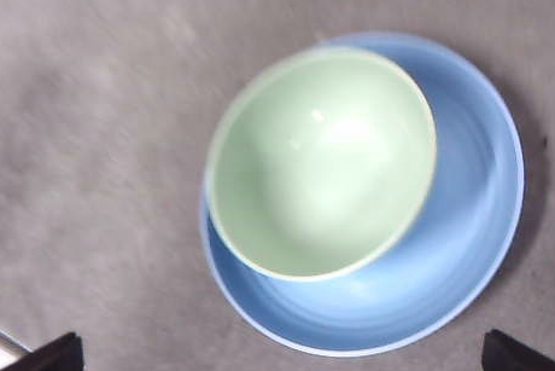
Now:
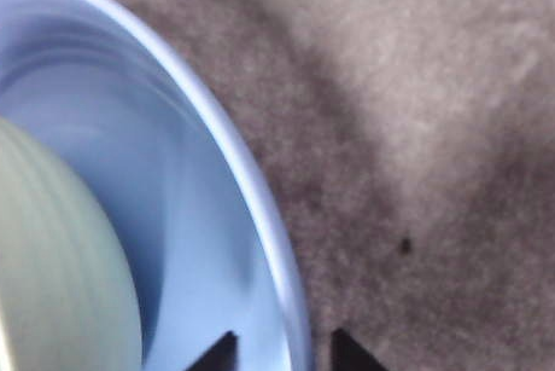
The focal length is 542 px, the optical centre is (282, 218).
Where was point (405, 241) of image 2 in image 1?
[545, 138]
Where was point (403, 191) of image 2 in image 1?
[544, 119]
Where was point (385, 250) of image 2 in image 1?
[536, 142]
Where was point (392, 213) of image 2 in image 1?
[539, 128]
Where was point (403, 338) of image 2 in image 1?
[545, 175]
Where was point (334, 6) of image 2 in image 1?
[513, 59]
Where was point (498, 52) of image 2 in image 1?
out of view
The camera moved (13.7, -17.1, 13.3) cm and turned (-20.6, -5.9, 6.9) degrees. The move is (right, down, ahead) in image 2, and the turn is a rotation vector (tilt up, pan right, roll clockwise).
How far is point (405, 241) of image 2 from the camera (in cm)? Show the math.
In image 1: (545, 138)
Lens distortion: small
With the camera's turn undone = (545, 138) rotated by (20.6, 5.9, -6.9) degrees = (637, -140)
Shift in y = -140 - 241 = -381 px
Pixels from centre = -140 - 218 = -358 px
Depth = (focal length * move down - pixels from centre * move ahead) / shift = (542 * (-17.1) - (-358) * 13.3) / (-381) = (-9268.2 - (-4761.4)) / (-381) = -4506.8 / (-381) = 11.8 cm
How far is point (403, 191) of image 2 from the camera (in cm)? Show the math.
In image 1: (544, 119)
Lens distortion: small
With the camera's turn undone = (544, 119) rotated by (20.6, 5.9, -6.9) degrees = (638, -166)
Shift in y = -166 - 191 = -357 px
Pixels from centre = -166 - 218 = -384 px
Depth = (focal length * move down - pixels from centre * move ahead) / shift = (542 * (-17.1) - (-384) * 13.3) / (-357) = (-9268.2 - (-5107.2)) / (-357) = -4161 / (-357) = 11.7 cm
